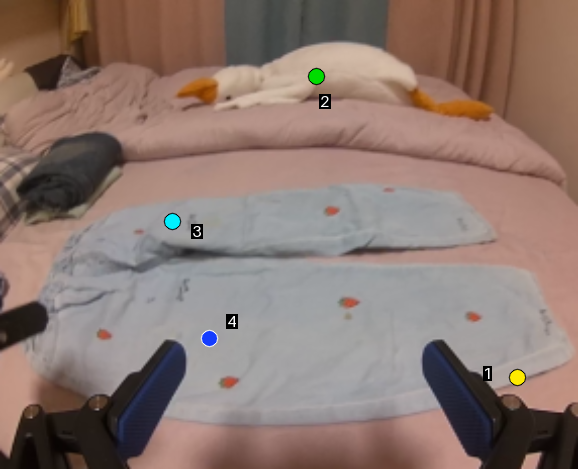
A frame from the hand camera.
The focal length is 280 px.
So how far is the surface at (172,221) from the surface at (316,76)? 0.478 meters.
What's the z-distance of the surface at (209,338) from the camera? 0.228 meters.
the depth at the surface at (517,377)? 0.171 meters.
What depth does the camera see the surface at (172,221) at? 0.353 meters.
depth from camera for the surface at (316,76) 0.591 meters.
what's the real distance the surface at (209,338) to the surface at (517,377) 0.290 meters.
